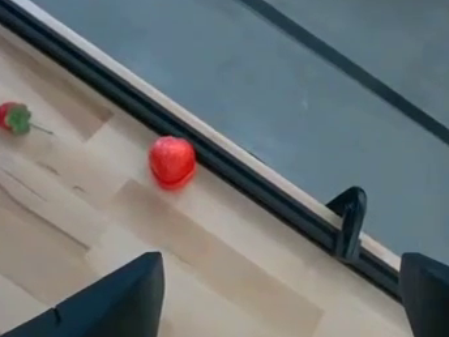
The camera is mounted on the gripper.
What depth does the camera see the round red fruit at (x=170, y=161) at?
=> 37.9 centimeters.
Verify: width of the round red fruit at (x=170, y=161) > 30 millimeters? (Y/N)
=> Y.
